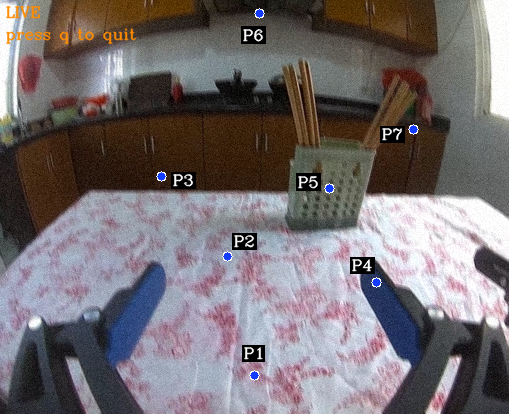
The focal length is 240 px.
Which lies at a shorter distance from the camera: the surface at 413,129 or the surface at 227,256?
the surface at 227,256
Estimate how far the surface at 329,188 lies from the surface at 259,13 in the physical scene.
196.6 centimetres
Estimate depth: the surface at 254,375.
17.2 centimetres
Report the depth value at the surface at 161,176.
157.7 centimetres
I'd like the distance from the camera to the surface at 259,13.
151.0 centimetres
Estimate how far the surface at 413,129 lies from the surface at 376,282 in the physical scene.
187.5 centimetres
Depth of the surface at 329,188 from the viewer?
36.6 centimetres
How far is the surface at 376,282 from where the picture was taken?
9.3 centimetres
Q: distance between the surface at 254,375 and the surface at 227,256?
17.9 centimetres
